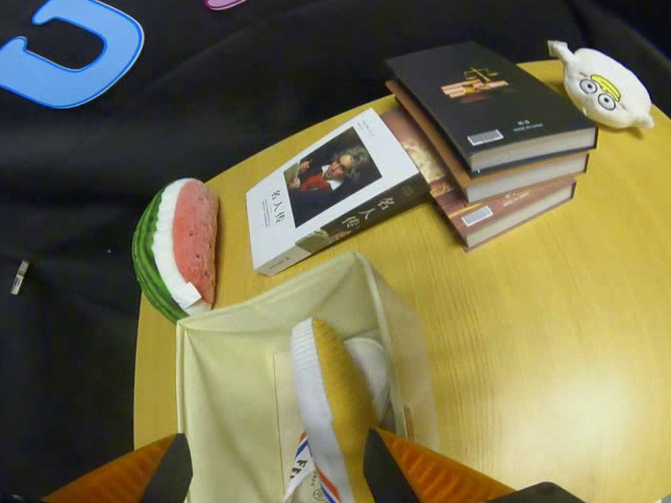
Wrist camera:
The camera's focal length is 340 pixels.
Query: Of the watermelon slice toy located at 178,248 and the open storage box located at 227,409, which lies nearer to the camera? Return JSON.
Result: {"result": "open storage box"}
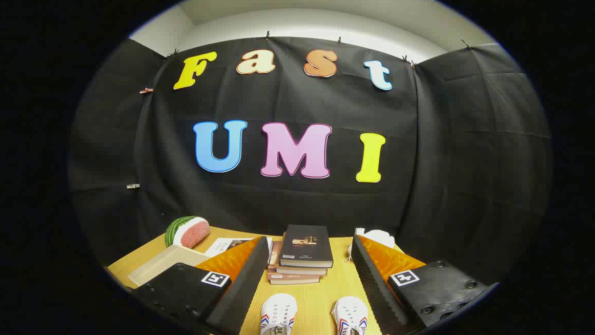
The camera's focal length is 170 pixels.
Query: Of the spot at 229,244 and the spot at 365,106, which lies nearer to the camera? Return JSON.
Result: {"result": "spot at 229,244"}
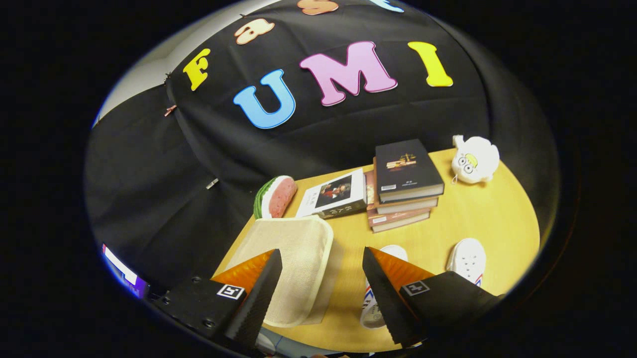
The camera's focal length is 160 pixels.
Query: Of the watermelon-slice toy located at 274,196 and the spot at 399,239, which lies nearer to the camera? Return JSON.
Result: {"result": "spot at 399,239"}
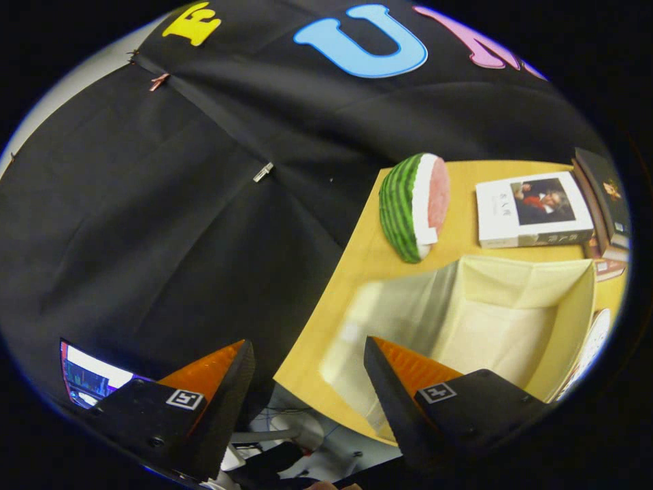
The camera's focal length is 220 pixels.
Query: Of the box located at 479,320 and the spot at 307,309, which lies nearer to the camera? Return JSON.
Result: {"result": "box located at 479,320"}
